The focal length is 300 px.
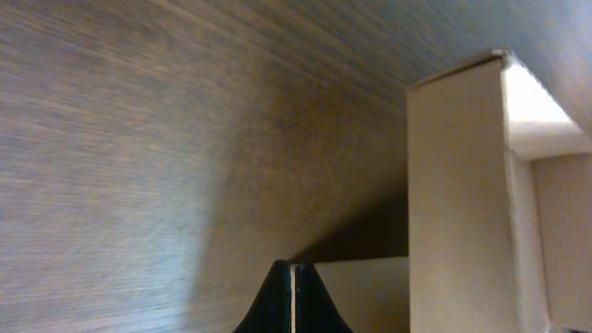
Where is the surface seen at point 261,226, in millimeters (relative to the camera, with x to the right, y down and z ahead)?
(-21, 34, 173)

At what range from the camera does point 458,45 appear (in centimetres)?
20.8

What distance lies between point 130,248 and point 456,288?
138 mm

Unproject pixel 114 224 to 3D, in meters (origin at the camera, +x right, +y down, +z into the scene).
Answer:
(-0.079, 0.025, 0.129)

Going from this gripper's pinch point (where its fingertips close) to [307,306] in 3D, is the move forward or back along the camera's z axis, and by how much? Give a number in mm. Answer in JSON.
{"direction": "back", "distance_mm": 32}

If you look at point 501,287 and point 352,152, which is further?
point 352,152

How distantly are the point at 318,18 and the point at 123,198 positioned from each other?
122 millimetres

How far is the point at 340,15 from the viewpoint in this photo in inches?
5.96

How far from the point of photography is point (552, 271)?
233 millimetres

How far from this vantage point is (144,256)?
0.465 ft

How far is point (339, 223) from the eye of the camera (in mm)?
208

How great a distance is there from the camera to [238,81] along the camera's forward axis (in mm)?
136

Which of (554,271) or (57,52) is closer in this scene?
(57,52)

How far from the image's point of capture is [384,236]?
0.799 ft

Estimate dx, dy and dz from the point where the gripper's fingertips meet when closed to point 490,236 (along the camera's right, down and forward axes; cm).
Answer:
(6.8, -1.0, 0.8)

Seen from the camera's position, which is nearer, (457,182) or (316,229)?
(457,182)

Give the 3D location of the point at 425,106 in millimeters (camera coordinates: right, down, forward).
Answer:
(54, -26, 126)

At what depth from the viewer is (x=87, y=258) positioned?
0.421ft

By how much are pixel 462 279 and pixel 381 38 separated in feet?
0.428

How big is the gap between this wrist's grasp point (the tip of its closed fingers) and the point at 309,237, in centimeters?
10.3

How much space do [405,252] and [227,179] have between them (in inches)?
7.61

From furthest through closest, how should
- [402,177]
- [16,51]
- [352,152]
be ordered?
[402,177]
[352,152]
[16,51]

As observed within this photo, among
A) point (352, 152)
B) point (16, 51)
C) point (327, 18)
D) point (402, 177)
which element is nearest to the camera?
point (16, 51)

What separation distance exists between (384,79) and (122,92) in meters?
0.140

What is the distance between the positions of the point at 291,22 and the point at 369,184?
11.9 cm

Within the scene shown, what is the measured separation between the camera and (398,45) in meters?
0.179

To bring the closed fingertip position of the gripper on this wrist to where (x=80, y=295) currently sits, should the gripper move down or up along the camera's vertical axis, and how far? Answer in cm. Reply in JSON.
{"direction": "down", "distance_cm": 2.3}
